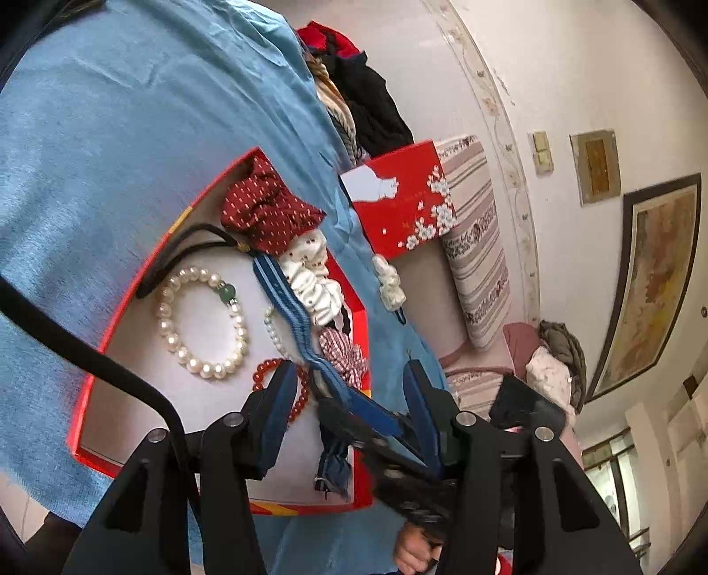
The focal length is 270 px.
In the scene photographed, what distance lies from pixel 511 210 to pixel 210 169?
3.486 ft

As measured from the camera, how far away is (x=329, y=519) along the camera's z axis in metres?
0.195

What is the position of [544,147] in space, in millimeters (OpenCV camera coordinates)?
(737, -567, 726)

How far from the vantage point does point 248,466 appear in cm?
6.0

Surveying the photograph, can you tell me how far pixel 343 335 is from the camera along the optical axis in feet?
0.873

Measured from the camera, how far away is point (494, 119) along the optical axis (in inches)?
27.83

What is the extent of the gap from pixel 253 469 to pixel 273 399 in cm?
2.9

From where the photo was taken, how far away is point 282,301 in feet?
0.684

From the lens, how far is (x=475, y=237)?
0.735m

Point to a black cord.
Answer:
(177, 252)

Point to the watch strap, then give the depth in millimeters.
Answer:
(288, 305), 210 millimeters

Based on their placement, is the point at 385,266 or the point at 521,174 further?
the point at 521,174

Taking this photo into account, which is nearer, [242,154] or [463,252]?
[242,154]

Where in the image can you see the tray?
(213,186)

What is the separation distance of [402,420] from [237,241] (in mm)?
190

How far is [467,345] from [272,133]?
3.281 ft

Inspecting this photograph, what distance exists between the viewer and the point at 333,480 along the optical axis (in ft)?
0.679

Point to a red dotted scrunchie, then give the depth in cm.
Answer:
[266,212], 19.4 cm

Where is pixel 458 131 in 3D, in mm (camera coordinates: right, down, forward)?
(366, -564, 755)

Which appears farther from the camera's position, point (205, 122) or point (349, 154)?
point (349, 154)

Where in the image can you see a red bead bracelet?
(266, 369)

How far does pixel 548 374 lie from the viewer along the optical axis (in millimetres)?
823
